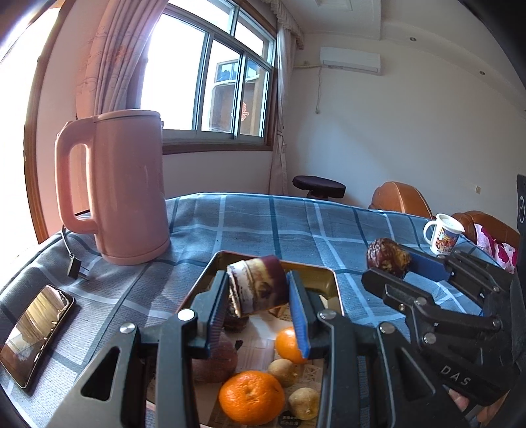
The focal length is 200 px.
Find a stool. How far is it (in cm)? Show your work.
Position in the image: (319, 186)
Endpoints: (292, 183), (345, 193)
Apparent size = sqrt((345 - 292)**2 + (193 - 183)**2) = 54 px
Real size ~ 58.3 cm
Depth = focal length * real size / apparent size = 200 * 58.3 / 54 = 215.9 cm
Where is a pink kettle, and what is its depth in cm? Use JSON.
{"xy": [122, 188], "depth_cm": 23.4}
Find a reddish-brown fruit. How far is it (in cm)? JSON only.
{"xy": [217, 362], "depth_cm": 12.1}
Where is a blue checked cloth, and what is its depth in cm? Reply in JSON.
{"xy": [263, 224], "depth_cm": 39.4}
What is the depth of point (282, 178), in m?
2.43
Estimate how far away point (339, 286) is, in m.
0.27
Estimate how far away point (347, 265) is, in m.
0.32
